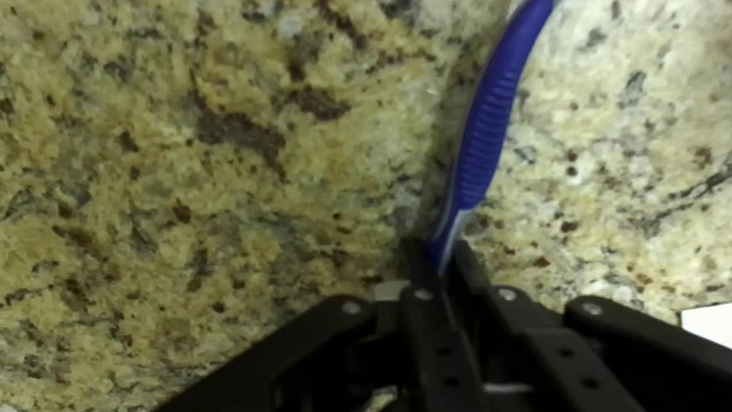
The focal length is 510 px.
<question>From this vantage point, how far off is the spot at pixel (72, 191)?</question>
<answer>About 163mm</answer>
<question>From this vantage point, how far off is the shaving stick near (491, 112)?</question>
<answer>About 142mm</answer>
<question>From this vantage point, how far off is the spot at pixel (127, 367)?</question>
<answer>About 188mm</answer>
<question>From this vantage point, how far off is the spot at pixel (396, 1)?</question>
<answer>About 145mm</answer>
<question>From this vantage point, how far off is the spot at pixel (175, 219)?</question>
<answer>About 167mm</answer>
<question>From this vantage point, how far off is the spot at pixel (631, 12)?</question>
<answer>About 147mm</answer>
